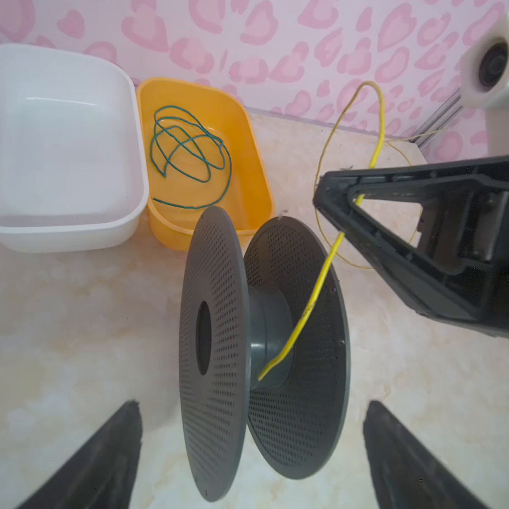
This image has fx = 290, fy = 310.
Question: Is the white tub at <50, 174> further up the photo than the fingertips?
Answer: yes

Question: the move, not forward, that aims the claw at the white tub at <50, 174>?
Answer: 24cm left, 1cm up

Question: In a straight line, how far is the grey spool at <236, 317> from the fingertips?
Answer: 7cm

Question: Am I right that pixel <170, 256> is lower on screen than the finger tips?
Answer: no

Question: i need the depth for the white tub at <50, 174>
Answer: 35cm

